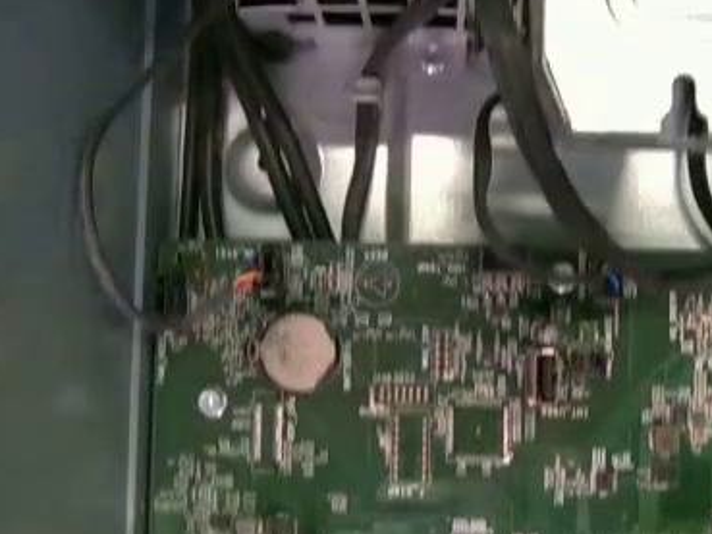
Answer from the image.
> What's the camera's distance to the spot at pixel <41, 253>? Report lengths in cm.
16.5 centimetres
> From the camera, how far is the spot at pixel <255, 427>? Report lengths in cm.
21.0 centimetres
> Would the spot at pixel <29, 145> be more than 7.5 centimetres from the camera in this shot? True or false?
true
